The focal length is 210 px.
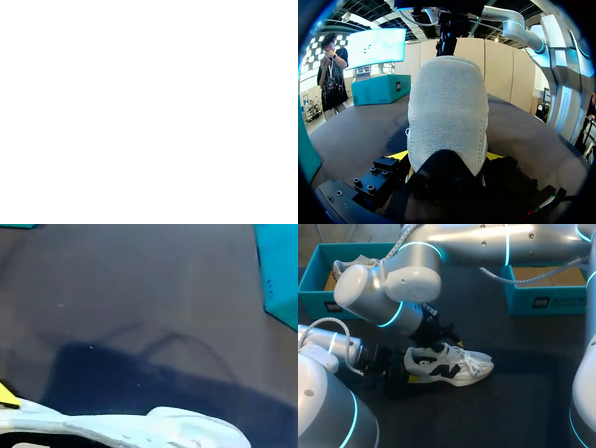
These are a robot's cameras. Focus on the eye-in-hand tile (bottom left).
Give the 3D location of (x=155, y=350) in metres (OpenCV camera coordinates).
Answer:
(0.008, 0.017, 0.243)

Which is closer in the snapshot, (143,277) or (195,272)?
(143,277)

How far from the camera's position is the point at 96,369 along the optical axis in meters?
0.211

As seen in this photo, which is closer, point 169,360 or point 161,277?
point 169,360

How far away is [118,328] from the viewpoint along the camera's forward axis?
234mm

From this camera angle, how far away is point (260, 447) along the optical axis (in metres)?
0.261

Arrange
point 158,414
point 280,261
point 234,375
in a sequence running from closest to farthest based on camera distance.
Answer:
point 158,414
point 234,375
point 280,261

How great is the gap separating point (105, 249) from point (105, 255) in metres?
0.010

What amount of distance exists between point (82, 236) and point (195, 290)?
0.582 feet

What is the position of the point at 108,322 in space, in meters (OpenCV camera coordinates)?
(-0.045, -0.016, 0.231)

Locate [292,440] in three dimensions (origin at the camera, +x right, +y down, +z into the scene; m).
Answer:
(0.272, 0.193, 0.297)

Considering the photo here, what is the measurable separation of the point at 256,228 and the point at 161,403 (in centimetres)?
48.4

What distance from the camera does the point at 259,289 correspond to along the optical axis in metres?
0.370

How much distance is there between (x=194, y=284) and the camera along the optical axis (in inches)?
11.72

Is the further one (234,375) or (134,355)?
(234,375)

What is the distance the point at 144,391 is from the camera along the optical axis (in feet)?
0.731

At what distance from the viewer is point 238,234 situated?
0.401m

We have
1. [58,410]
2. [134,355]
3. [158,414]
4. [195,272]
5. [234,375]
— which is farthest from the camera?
[195,272]

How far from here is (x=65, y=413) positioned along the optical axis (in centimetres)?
18.6

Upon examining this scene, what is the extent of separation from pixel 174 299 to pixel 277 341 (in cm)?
22.8

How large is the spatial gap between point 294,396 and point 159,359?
301 millimetres

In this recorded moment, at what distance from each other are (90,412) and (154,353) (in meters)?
0.096

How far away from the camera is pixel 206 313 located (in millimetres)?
291
